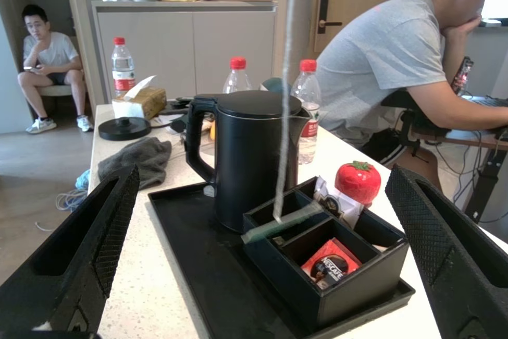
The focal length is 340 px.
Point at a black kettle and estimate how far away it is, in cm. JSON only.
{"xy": [247, 111], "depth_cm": 45.3}
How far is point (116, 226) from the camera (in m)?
0.100
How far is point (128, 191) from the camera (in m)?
0.112
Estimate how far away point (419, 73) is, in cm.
99.4
